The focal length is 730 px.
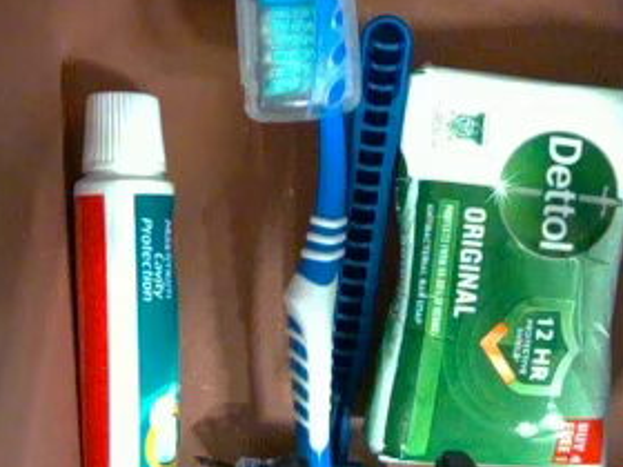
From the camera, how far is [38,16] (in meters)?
0.166

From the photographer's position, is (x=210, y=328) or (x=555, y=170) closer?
(x=555, y=170)

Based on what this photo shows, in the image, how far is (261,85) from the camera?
0.488ft

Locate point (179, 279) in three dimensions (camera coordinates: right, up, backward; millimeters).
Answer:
(-32, -11, -183)

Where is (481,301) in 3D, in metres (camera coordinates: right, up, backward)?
(0.037, -0.015, -0.154)

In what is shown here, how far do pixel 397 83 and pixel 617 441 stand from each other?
0.114 m

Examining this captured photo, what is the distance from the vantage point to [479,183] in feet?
0.502

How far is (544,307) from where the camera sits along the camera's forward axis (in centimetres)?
15.4

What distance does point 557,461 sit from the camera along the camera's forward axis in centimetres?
15.7

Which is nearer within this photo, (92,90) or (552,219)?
(552,219)

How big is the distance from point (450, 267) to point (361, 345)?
0.031 meters

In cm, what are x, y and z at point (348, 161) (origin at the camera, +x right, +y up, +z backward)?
(0.8, 1.6, -16.1)

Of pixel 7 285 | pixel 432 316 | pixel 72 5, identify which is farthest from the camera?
pixel 72 5

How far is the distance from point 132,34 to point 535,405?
12.9 centimetres

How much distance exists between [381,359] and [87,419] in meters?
0.067

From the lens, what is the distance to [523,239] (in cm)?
15.3

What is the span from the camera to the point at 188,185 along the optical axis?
0.596ft

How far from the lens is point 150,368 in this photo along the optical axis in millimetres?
164

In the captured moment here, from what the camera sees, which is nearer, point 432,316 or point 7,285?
point 7,285

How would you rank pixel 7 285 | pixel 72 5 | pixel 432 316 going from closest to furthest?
pixel 7 285
pixel 432 316
pixel 72 5

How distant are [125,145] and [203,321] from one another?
0.047 meters

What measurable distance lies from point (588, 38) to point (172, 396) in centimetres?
13.7

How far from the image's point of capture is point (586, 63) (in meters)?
0.183
